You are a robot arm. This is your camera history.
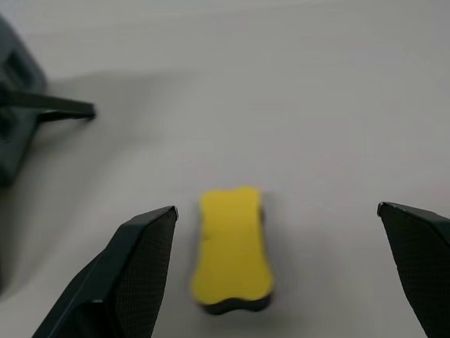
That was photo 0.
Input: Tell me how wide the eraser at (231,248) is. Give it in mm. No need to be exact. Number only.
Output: 31
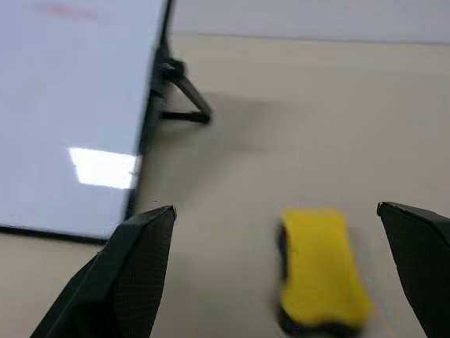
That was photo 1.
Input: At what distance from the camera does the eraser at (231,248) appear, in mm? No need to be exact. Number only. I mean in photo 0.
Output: 144
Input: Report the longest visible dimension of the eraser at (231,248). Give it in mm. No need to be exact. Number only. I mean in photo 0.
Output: 59
